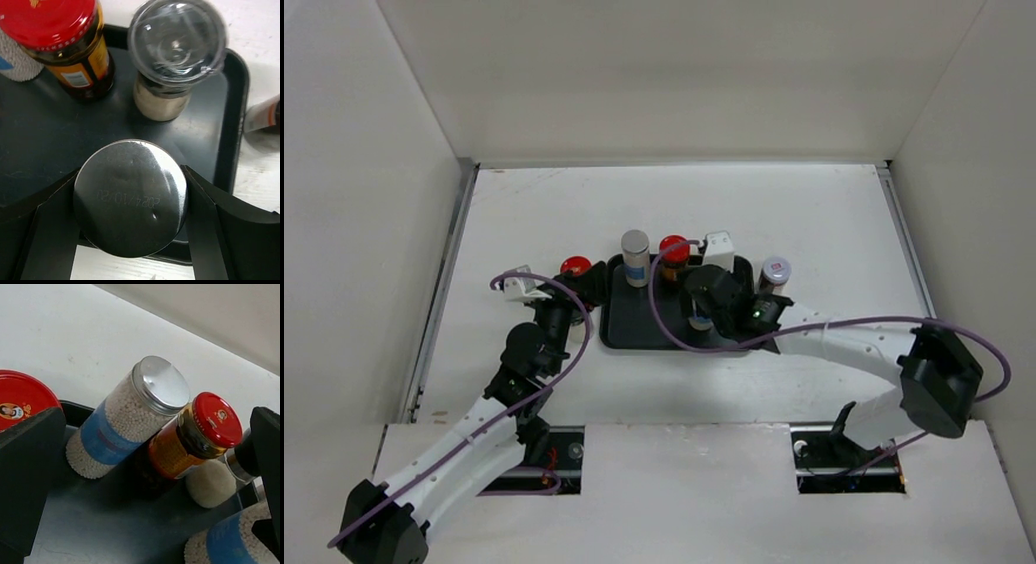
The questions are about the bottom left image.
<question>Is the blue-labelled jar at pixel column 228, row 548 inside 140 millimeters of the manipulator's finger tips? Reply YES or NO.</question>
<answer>NO</answer>
